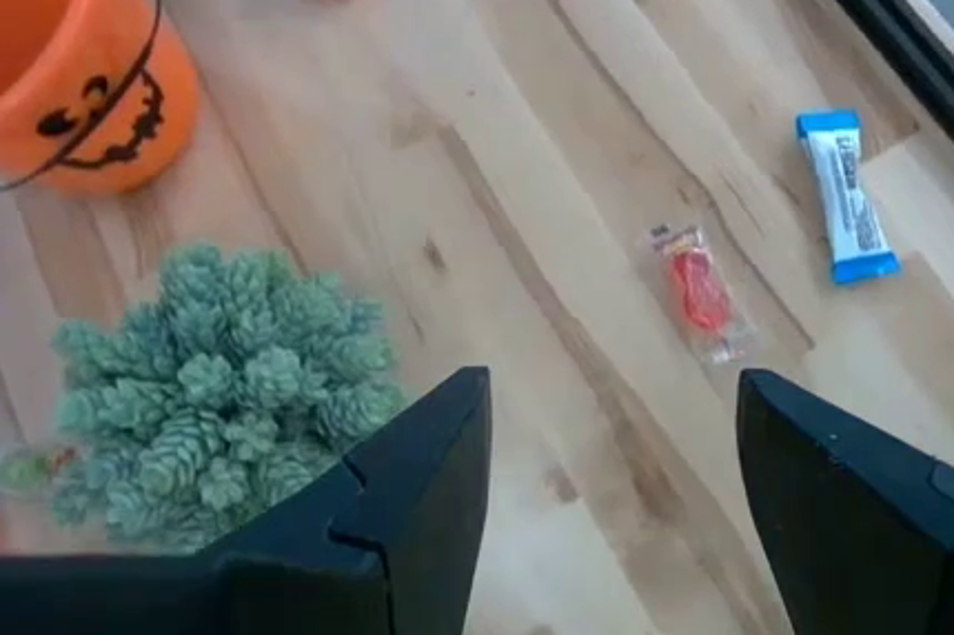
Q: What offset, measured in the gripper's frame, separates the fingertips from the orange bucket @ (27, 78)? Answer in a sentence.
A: Seen from the gripper's frame, the fingertips reach the orange bucket by moving 24.3 centimetres left, 3.1 centimetres up and 22.5 centimetres forward.
